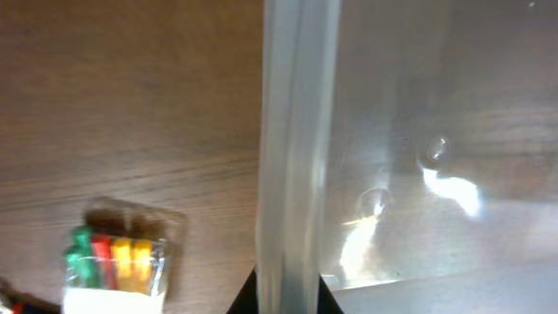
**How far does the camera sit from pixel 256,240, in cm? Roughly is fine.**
Around 24 centimetres.

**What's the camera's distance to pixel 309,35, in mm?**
The camera is 176 millimetres from pixel 309,35.

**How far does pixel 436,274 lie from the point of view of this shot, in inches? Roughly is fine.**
Somewhere near 10 inches.

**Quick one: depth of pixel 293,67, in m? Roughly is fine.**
The depth is 0.18 metres.

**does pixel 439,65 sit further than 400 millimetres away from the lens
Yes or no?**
no

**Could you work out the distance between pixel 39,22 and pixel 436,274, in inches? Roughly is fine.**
That's roughly 13 inches.

